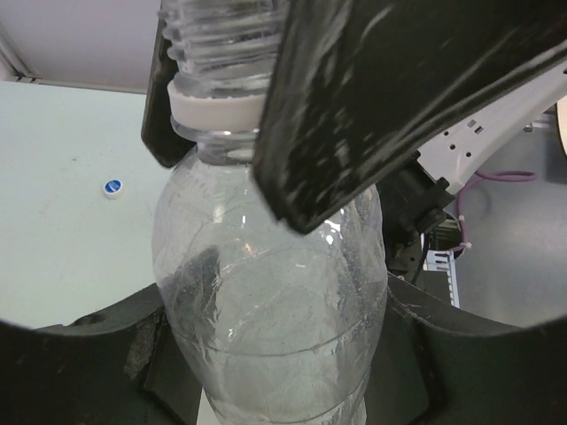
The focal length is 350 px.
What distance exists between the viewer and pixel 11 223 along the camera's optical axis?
0.521 metres

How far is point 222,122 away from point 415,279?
46.8cm

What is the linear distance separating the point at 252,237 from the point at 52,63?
87.5 centimetres

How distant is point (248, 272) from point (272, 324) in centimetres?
1.1

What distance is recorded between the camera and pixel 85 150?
59.5 cm

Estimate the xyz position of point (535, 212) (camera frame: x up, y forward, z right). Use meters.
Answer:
(0.003, 0.549, 0.399)

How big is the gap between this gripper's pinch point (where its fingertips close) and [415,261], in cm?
38.9

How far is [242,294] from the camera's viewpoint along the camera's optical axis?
66 mm

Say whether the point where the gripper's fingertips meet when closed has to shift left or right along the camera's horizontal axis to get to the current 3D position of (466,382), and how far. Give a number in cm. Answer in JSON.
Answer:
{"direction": "right", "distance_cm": 3.1}

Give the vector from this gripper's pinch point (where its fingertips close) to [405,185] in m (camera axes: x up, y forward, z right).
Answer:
(0.052, 0.257, 0.142)

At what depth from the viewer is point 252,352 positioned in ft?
0.227

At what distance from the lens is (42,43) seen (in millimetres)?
681

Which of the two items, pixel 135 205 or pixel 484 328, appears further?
pixel 135 205

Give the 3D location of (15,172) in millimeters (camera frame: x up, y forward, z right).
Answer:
(71, 569, -450)

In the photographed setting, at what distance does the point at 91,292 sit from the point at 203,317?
48.1cm

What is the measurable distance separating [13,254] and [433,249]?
24.15 inches

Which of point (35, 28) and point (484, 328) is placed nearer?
point (484, 328)

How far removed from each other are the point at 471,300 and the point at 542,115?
0.431 metres

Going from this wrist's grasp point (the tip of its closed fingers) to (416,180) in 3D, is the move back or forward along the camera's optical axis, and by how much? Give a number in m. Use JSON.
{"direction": "forward", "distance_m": 0.249}

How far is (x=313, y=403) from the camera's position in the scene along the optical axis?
0.259ft

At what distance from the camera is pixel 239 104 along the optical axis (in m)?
0.064

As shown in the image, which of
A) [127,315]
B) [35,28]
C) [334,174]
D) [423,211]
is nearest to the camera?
[334,174]

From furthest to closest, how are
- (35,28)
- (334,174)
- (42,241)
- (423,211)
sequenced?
(35,28), (42,241), (423,211), (334,174)

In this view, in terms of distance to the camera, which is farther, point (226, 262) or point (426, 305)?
point (426, 305)

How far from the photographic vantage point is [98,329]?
65 mm

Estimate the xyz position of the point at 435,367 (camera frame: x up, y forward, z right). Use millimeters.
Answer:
(-27, 61, 26)

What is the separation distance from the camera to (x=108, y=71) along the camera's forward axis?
72.1 centimetres
